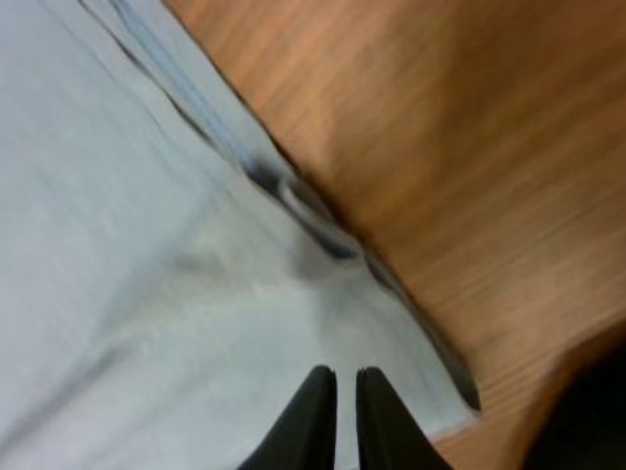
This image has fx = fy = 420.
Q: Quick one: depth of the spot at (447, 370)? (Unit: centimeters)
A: 15.8 centimeters
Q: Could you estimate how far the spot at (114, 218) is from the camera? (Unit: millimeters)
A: 162 millimeters
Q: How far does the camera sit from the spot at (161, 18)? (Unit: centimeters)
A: 13.0 centimeters
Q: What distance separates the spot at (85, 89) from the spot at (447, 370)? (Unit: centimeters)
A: 16.1 centimeters
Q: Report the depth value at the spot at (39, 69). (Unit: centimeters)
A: 14.4 centimeters
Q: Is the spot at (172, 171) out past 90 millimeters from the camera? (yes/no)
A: yes
